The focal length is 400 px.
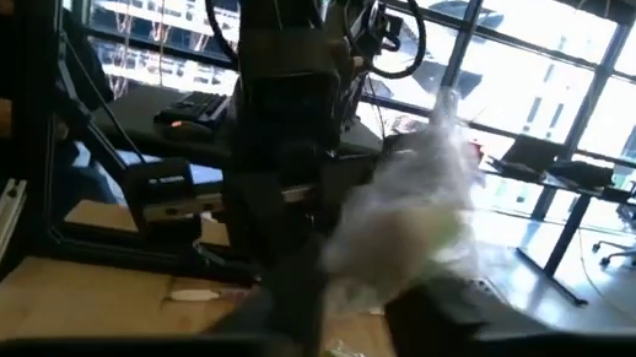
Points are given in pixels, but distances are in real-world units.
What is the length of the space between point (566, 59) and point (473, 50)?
0.888 metres

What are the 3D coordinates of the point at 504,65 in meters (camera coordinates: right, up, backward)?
(1.653, 1.003, -3.511)

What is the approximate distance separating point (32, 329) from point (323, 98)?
1.359 feet

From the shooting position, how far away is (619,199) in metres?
2.542

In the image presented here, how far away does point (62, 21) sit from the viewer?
0.448 meters

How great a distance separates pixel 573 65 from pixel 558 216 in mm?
1397

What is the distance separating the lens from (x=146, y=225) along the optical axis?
0.225m

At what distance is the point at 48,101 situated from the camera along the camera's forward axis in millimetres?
462

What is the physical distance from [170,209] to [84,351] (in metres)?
0.201

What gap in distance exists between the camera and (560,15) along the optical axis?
3400 mm

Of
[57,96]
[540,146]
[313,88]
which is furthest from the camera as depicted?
[540,146]

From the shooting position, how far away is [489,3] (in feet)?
10.865

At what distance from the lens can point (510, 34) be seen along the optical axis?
341.0cm

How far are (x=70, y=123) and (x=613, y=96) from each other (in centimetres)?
448.0

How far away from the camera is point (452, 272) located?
0.079m

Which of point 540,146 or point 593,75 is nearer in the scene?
point 540,146

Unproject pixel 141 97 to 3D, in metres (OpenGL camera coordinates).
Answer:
(-0.510, 0.235, -1.150)

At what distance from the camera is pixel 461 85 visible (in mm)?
3521

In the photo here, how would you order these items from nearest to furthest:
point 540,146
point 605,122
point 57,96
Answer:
point 57,96, point 540,146, point 605,122

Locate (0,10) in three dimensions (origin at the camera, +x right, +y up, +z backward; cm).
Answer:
(-77.3, 40.9, -96.0)

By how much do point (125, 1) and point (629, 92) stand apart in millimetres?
4416

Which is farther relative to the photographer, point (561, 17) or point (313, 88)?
point (561, 17)

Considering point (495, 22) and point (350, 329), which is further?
point (495, 22)
